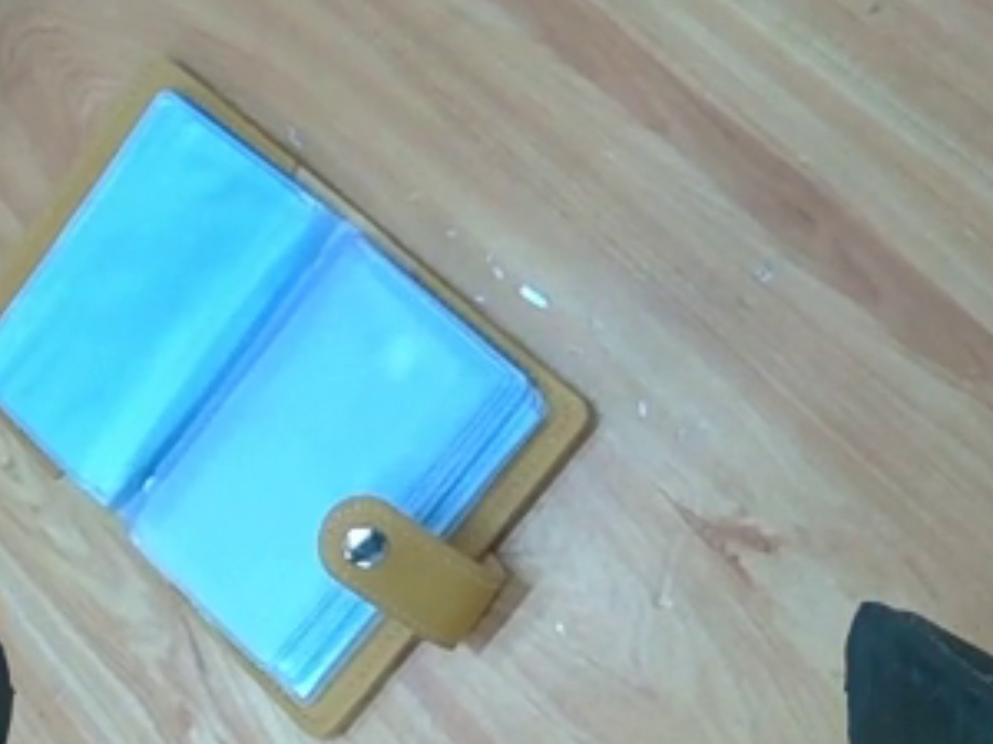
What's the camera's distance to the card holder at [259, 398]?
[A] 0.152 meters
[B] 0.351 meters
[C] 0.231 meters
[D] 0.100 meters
B
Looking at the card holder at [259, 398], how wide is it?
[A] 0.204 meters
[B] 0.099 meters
B
